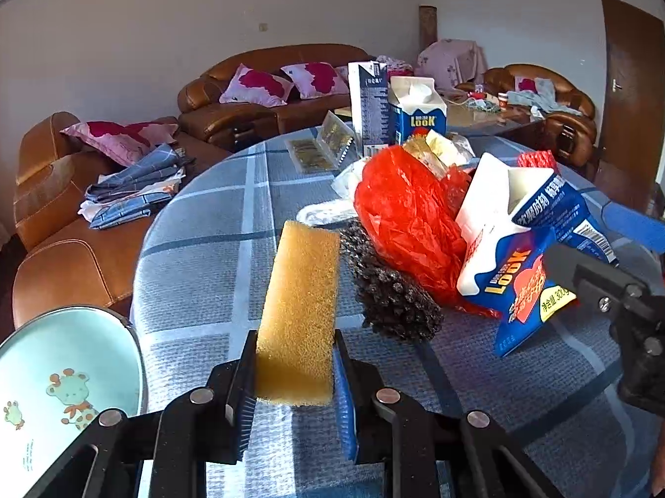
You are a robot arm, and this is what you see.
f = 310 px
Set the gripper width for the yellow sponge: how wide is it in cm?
2.9 cm
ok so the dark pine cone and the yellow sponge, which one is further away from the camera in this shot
the dark pine cone
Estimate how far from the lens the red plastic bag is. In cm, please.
15.0 cm
